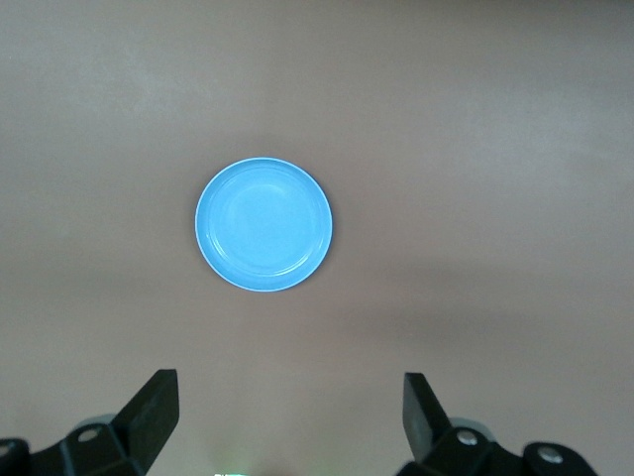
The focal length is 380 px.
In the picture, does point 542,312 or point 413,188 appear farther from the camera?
point 542,312

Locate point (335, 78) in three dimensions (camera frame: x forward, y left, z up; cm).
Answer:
(54.4, -2.3, 22.9)

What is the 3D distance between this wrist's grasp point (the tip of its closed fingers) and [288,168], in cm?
42.2

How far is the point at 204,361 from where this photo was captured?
2.035 ft

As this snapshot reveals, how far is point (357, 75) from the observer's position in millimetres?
545

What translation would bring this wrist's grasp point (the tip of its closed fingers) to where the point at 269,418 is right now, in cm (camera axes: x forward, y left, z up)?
(48.1, 7.3, -24.3)

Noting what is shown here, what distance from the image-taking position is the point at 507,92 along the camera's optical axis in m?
0.557

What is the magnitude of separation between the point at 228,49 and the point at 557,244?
1.897 feet

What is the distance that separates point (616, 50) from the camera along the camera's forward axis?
1.809ft

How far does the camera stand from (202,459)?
0.656 meters

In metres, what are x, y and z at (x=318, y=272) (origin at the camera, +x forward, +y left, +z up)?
(0.597, 0.002, -0.051)

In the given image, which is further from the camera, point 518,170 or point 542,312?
point 542,312

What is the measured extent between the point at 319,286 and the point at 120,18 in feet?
1.543

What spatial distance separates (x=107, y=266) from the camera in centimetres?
58.4

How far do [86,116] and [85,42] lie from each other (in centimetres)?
9.9

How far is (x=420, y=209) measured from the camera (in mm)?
586

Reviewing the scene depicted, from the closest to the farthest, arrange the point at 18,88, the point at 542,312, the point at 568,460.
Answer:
the point at 568,460 → the point at 18,88 → the point at 542,312

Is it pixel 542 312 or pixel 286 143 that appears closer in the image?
pixel 286 143

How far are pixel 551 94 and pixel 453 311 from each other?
1.175 feet

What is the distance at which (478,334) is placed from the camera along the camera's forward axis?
2.058 feet

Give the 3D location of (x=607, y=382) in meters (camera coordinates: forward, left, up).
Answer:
(0.653, -0.496, -0.245)

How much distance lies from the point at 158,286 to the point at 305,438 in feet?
1.169

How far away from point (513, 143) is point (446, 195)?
12.6 centimetres

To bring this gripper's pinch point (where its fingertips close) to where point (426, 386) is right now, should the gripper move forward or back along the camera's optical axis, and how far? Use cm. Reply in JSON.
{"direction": "back", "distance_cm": 3.1}

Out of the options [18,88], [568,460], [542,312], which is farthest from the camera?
[542,312]

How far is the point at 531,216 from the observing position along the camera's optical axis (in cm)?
59.4

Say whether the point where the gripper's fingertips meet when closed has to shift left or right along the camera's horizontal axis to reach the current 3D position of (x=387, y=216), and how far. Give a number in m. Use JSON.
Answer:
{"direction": "right", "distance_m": 0.115}
